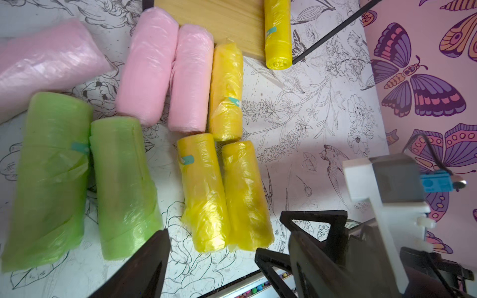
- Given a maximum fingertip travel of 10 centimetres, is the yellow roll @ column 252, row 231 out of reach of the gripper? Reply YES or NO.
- YES.
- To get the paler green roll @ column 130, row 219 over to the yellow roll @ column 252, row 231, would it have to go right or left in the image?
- Right.
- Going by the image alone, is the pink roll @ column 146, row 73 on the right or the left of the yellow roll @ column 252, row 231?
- Left.
